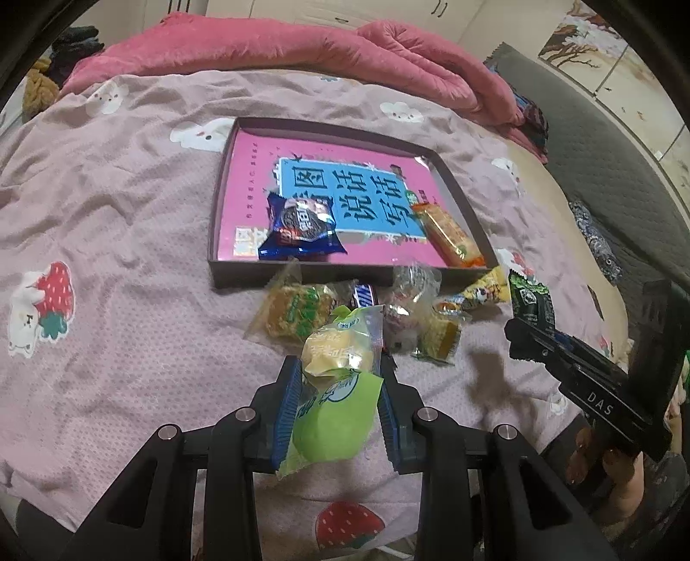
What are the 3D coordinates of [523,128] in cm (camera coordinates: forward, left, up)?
(98.1, -100.6, 91.3)

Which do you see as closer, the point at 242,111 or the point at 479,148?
the point at 242,111

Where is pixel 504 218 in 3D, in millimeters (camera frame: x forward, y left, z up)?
(368, -274, 128)

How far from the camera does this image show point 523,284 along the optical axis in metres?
0.182

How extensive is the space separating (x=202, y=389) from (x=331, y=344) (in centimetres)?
10.3

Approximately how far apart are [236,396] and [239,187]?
0.201 metres

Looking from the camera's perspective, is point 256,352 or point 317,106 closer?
point 256,352

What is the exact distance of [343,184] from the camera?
0.964 ft

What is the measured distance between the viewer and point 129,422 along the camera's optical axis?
120 mm

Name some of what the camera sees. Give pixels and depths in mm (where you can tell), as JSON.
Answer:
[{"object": "pink patterned bed sheet", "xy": [130, 302], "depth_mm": 152}, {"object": "green-and-clear cake packet", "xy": [337, 380]}, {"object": "shallow dark tray", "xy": [216, 242]}]

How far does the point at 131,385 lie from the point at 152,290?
71 mm

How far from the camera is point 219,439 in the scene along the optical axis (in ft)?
0.210

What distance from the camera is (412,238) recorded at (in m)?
0.287

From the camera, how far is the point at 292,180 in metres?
0.274

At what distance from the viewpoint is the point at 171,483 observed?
0.153ft

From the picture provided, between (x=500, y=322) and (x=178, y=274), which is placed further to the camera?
(x=500, y=322)

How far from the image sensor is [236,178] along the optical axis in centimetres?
24.9

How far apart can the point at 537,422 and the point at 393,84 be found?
85.3 centimetres
